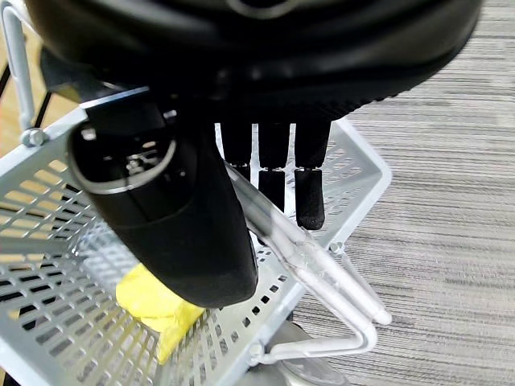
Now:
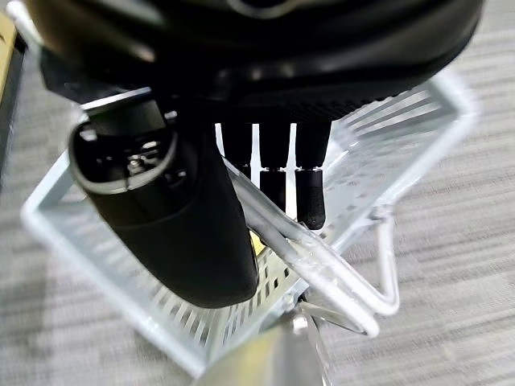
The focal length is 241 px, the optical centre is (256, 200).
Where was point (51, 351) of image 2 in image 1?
hidden
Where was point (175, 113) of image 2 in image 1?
on the gripper
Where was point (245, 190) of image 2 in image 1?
moved
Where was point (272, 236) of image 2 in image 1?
moved
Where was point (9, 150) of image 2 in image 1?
hidden
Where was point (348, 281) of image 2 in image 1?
moved
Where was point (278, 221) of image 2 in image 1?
moved
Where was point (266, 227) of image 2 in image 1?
moved
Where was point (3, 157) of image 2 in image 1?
hidden
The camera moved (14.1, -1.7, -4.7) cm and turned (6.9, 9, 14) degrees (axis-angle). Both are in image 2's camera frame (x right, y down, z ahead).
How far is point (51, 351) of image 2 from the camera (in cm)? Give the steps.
Same point in image 1: hidden, so can't triangulate
Depth ≈ 57.3 cm
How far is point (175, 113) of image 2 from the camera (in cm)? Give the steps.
Same point in image 1: it moves with the camera, so can't triangulate
Depth ≈ 5.6 cm
